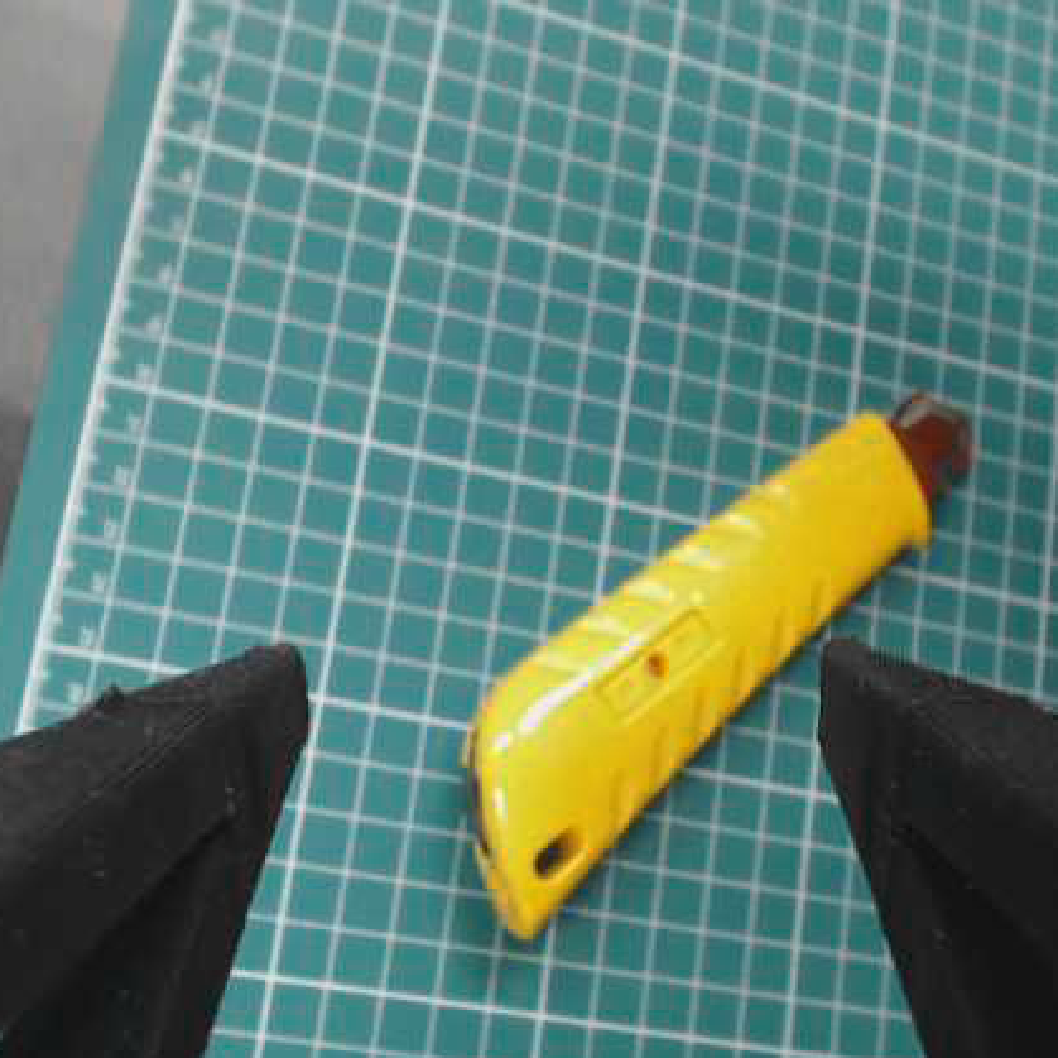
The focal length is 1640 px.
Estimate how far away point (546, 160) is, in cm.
32.2
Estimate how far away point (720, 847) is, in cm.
31.0
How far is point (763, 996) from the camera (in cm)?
30.7
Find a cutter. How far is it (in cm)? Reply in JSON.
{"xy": [713, 645], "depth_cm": 29.6}
